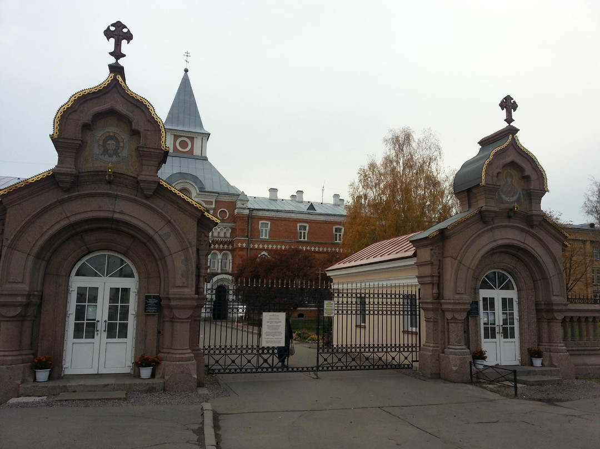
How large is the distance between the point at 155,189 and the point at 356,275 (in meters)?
8.92

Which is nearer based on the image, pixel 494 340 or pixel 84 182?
pixel 84 182

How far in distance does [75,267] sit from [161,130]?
3496 millimetres

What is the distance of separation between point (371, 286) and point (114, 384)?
29.6 feet

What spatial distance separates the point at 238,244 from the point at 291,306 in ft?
117

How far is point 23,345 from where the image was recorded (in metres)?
9.37

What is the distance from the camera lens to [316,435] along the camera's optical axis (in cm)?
723

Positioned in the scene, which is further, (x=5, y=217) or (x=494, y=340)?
(x=494, y=340)

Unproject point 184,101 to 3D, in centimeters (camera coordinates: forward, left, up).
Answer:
(5481, 1338, 1415)

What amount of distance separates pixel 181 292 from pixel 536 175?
9.80m

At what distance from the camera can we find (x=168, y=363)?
989cm

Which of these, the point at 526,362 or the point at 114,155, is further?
the point at 526,362

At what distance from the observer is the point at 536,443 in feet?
23.1

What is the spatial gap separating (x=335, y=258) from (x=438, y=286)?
2849 centimetres

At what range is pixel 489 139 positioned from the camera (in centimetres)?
1359

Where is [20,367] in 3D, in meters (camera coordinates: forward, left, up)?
(9.04, 5.32, -2.72)

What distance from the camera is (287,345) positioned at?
12.9m

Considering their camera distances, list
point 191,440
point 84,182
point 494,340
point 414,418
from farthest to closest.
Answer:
1. point 494,340
2. point 84,182
3. point 414,418
4. point 191,440

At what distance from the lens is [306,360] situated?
15234 mm

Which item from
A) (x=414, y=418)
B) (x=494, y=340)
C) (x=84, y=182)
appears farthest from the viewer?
(x=494, y=340)

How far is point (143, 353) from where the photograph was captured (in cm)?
1029

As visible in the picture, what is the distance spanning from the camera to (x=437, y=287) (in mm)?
12062

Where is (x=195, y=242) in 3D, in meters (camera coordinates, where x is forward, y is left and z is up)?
(10.53, 2.32, -0.40)
